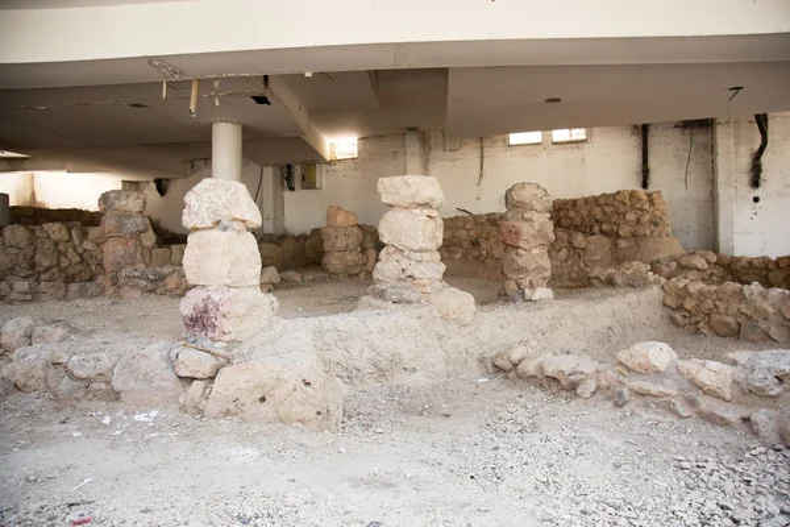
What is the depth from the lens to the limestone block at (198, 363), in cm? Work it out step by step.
Edges: (174, 359), (217, 372)
True size parallel to the image plane ≈ 37.5 cm
Size in pixels = √((217 − 174)² + (372 − 359)²) = 45 px
Focal length ≈ 540 px
Distance = focal length × true size ÷ size in pixels = 540 × 37.5 ÷ 45 = 450.0 cm
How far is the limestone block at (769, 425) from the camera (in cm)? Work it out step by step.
Edges: (769, 409), (769, 447)
True size parallel to the image plane ≈ 26.7 cm
Size in pixels = 447 − 409 = 38 px
Distance = focal length × true size ÷ size in pixels = 540 × 26.7 ÷ 38 = 379.4 cm
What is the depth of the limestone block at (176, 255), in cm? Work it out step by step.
Edges: (178, 244), (178, 266)
True size parallel to the image plane ≈ 36.3 cm
Size in pixels = 266 − 244 = 22 px
Distance = focal length × true size ÷ size in pixels = 540 × 36.3 ÷ 22 = 891.0 cm
